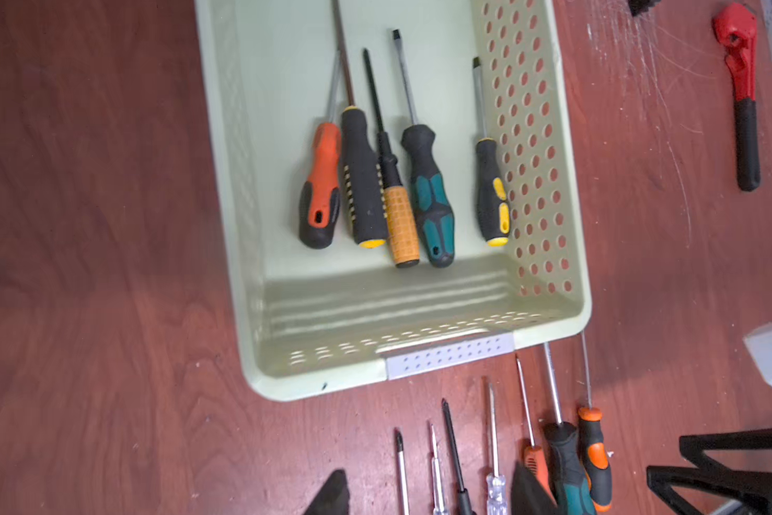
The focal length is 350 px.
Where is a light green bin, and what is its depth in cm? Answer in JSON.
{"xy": [342, 321], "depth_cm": 25.6}
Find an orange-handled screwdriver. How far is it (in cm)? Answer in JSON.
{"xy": [533, 451], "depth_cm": 29.0}
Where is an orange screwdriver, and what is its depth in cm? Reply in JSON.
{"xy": [321, 190], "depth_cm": 23.6}
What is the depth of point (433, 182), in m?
0.264
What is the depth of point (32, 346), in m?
0.196
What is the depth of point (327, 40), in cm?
26.8
